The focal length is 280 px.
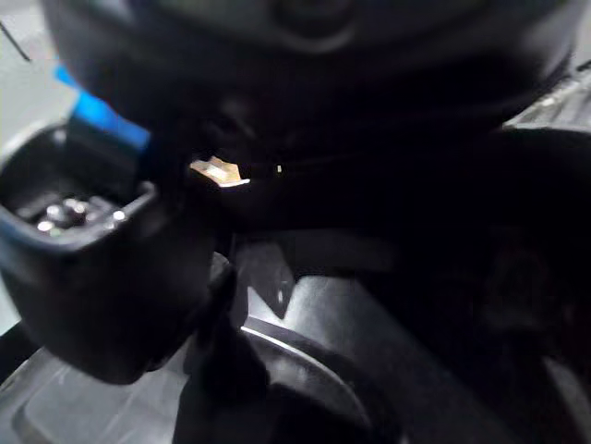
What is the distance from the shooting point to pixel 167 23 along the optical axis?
0.040 metres

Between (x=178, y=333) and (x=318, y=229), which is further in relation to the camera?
(x=318, y=229)

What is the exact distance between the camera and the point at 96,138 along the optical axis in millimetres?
38

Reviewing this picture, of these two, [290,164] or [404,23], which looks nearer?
[404,23]

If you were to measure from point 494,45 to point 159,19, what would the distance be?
0.169 ft

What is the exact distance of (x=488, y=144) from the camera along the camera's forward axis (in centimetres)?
6.3

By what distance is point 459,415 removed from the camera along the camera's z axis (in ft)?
0.289

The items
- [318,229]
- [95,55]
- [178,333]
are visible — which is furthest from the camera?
[318,229]

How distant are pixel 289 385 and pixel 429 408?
0.046 metres

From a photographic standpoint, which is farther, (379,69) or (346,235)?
(346,235)

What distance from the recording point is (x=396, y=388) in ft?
0.312

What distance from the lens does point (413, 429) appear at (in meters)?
0.088

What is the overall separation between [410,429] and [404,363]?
19 mm

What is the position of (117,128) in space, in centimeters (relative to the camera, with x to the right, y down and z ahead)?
(-2.6, -1.4, 4.0)

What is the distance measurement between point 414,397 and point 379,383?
0.45 inches

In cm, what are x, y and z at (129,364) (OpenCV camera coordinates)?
(-3.8, 3.0, 6.2)

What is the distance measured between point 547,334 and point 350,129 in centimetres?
8.3

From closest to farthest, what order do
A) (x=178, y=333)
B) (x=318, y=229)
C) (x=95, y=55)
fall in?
(x=95, y=55) → (x=178, y=333) → (x=318, y=229)

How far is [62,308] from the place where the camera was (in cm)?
5.2

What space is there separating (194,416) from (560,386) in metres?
0.115

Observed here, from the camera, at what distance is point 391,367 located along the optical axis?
99mm

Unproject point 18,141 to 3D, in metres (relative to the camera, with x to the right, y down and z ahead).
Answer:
(-0.066, -0.021, 0.064)

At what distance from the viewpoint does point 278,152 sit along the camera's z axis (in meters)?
0.067
